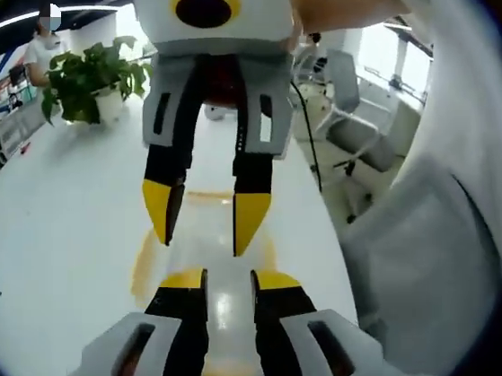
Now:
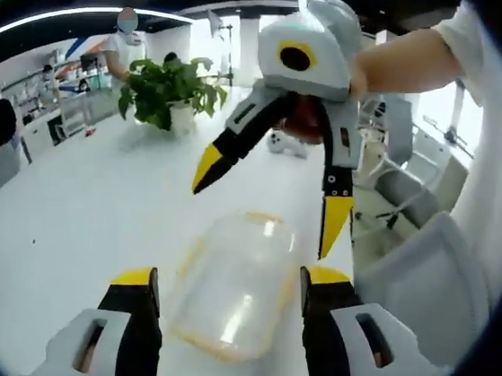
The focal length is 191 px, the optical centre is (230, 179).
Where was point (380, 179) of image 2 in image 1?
[331, 129]
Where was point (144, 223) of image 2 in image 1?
[90, 235]
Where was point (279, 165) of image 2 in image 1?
[221, 133]
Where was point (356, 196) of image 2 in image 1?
[306, 149]
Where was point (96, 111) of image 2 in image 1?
[31, 124]
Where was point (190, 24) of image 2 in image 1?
[115, 12]
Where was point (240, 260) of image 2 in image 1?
[203, 251]
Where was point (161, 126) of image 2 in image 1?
[90, 121]
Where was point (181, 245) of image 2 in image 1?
[135, 250]
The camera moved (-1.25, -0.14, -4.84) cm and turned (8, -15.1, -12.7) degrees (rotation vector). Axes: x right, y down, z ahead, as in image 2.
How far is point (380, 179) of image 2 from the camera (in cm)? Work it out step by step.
Same point in image 1: (331, 129)
Lens distortion: too large to triangulate
Depth by eye ≈ 91.0 cm
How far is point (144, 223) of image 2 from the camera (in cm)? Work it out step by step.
Same point in image 1: (90, 235)
Lens distortion: too large to triangulate
Depth by eye ≈ 31.8 cm
